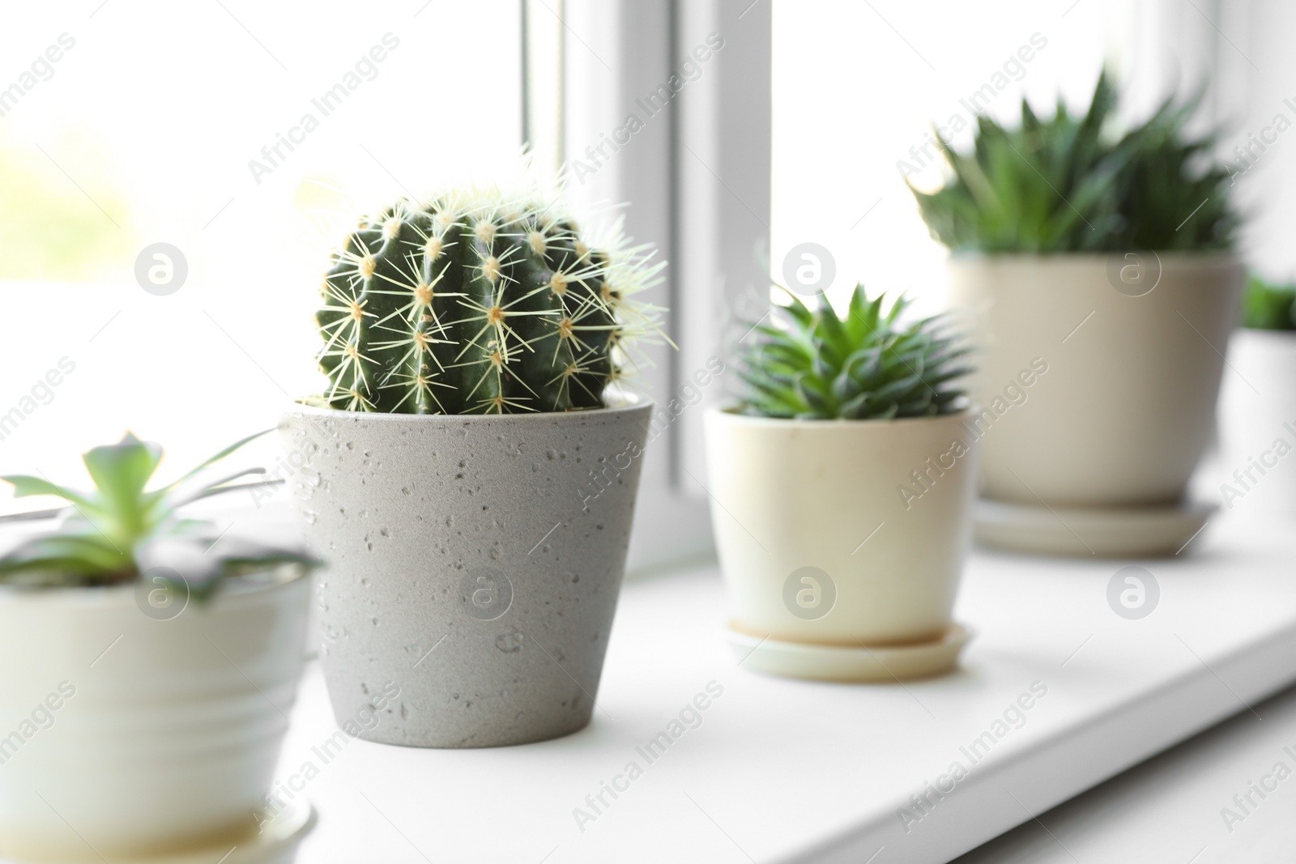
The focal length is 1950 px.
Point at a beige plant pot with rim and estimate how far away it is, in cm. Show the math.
Location: (1095, 388)
Opposite edges: (1093, 551), (1101, 255)
Apparent span = sqrt((1101 - 1093)^2 + (551 - 255)^2) = 296 px
Actual span: about 13.8 cm
Distance = focal length * actual span / apparent span = 1950 * 13.8 / 296 = 90.9 cm
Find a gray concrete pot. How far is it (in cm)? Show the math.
Location: (466, 565)
Opposite edges: (440, 746), (486, 417)
Apparent span = sqrt((486 - 440)^2 + (746 - 417)^2) = 332 px
Actual span: about 10.3 cm
Distance = focal length * actual span / apparent span = 1950 * 10.3 / 332 = 60.5 cm
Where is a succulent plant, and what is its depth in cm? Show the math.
Location: (479, 307)
Opposite edges: (315, 317), (650, 307)
Apparent span = sqrt((650 - 315)^2 + (317 - 307)^2) = 335 px
Actual span: about 10.4 cm
Distance = focal length * actual span / apparent span = 1950 * 10.4 / 335 = 60.5 cm
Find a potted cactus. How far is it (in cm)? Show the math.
Location: (471, 462)
Opposite edges: (459, 746), (486, 190)
Apparent span = sqrt((486 - 459)^2 + (746 - 190)^2) = 557 px
Actual span: about 17.2 cm
Distance = focal length * actual span / apparent span = 1950 * 17.2 / 557 = 60.2 cm
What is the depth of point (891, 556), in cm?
70.1
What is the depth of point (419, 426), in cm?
59.1
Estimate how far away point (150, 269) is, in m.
0.696
